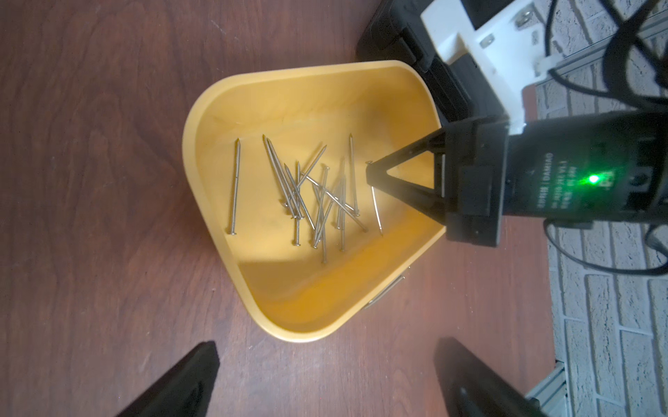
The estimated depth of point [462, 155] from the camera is 151 millimetres.
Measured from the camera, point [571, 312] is 584 millimetres away.
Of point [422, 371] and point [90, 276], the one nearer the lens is point [90, 276].
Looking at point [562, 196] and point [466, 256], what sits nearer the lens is point [562, 196].
